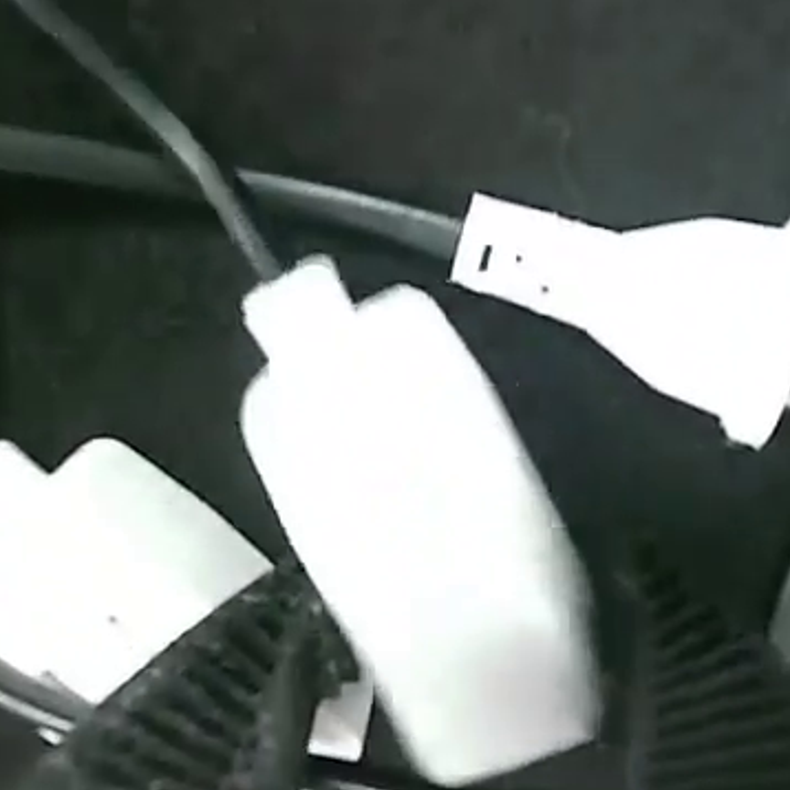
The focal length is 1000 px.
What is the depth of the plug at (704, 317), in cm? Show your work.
Real size ~ 2.1 cm
Edge pixels: (699, 410), (710, 218)
Apparent size = sqrt((710 - 699)**2 + (410 - 218)**2) = 192 px
Distance = focal length * real size / apparent size = 1000 * 2.1 / 192 = 10.9 cm
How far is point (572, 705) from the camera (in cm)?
11.2
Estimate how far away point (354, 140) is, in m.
0.11
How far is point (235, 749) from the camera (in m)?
0.10
